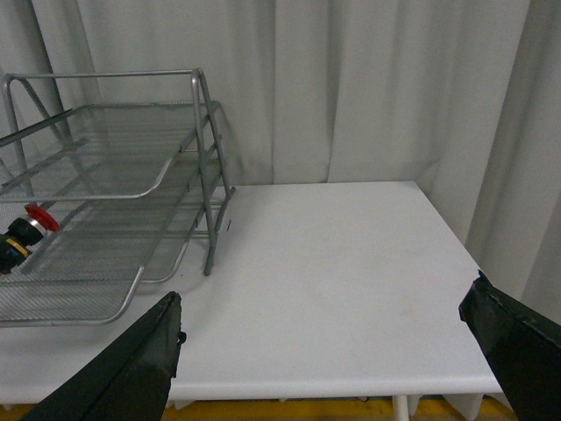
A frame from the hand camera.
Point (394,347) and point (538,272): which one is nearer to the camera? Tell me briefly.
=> Point (394,347) is closer.
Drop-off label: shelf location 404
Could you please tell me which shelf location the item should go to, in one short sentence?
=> The item should go to shelf location 404.
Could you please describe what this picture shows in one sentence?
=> A tiered metal mesh rack holding a dark object with a red end stands on the left of a white table, with pale curtains behind it and dark gripper fingers at the lower edges of the view.
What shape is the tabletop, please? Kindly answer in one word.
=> Rectangular
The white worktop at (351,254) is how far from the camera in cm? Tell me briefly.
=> Roughly 54.1cm.
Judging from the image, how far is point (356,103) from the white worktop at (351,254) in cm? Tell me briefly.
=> Straight line: 29.0cm.
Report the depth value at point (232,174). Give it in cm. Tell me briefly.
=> The depth is 72.8cm.
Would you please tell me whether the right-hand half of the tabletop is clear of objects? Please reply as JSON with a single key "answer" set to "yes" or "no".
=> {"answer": "yes"}
